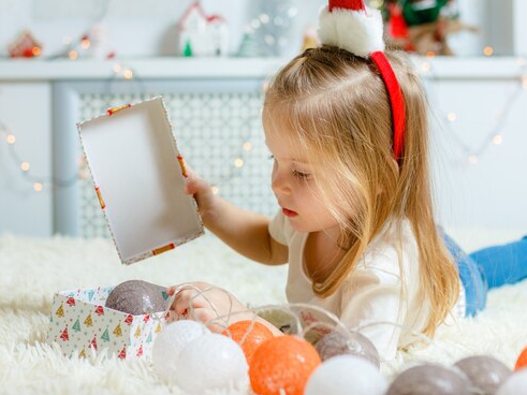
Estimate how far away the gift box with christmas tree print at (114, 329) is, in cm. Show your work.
Endpoints: (49, 316), (164, 325)
Real size: about 13.0 cm
Size in pixels = sqrt((164 - 49)^2 + (325 - 316)^2) = 115 px
Focal length: about 810 px
Depth = focal length * real size / size in pixels = 810 * 13.0 / 115 = 91.6 cm
